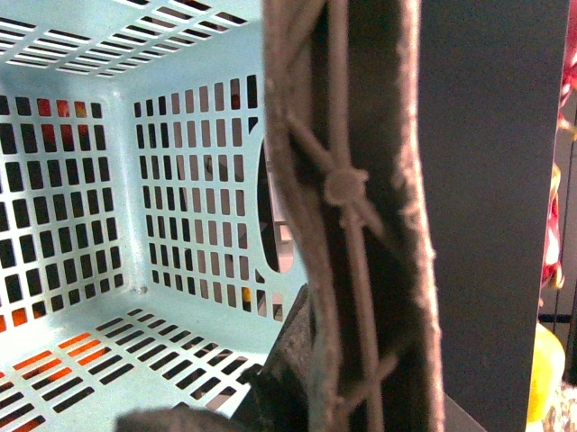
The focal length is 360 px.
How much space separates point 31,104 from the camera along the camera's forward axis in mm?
263

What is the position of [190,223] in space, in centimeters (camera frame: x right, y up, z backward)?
(-8.6, -0.3, -31.9)

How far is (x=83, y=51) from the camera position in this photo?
0.24 m

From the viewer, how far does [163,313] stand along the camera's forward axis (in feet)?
1.09

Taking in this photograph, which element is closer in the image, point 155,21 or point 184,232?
point 155,21

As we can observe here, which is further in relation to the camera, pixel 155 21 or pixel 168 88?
pixel 168 88

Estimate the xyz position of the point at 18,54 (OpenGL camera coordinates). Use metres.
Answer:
(-0.177, 0.109, -0.234)

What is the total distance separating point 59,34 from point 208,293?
222 millimetres

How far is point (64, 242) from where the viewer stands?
0.30 meters

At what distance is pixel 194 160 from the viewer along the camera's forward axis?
30.2 centimetres

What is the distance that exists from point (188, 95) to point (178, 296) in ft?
0.60

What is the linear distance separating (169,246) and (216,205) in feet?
0.24

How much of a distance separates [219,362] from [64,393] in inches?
4.26

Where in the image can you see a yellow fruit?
(544,373)

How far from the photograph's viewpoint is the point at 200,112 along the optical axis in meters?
0.29

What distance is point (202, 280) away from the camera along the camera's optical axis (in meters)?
0.33

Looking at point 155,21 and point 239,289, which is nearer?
point 155,21

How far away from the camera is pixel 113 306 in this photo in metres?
0.34
